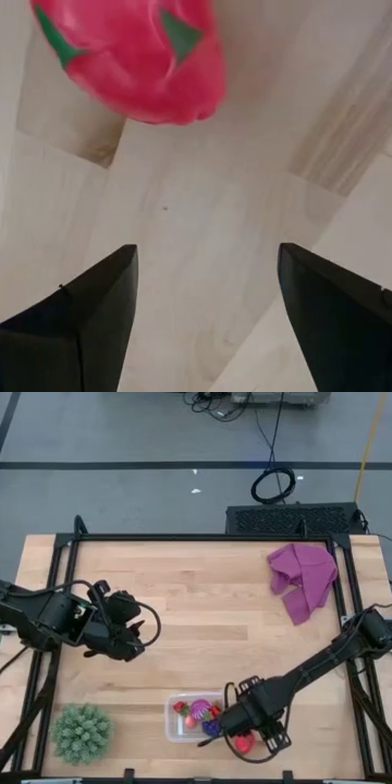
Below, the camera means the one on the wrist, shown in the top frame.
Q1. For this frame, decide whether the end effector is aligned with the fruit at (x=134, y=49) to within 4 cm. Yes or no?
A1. no

